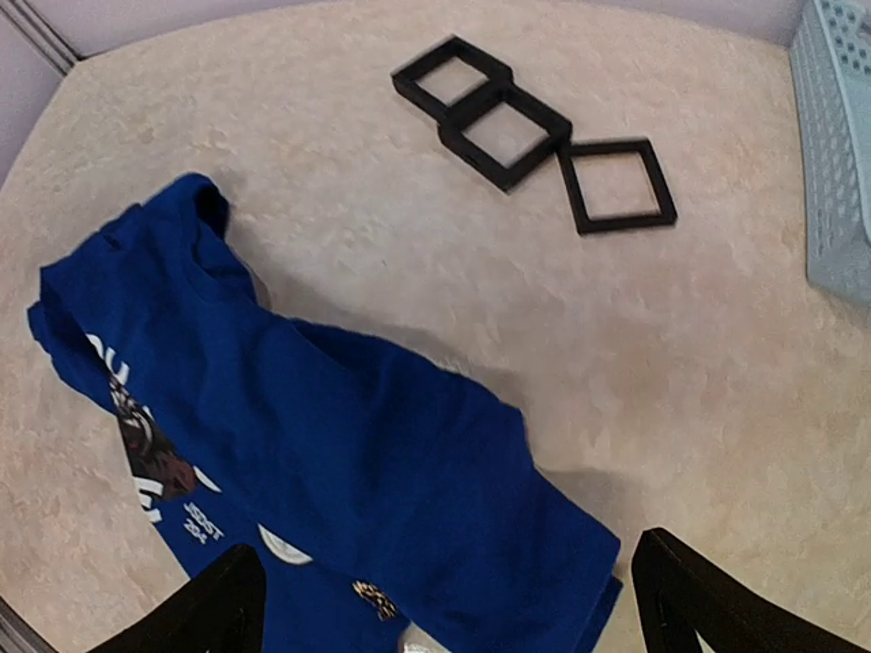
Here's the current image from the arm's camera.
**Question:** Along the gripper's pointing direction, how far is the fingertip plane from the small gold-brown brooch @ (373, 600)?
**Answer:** 6.8 centimetres

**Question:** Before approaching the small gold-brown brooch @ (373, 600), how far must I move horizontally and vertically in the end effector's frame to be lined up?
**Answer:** left: 3.4 centimetres, down: 12.8 centimetres

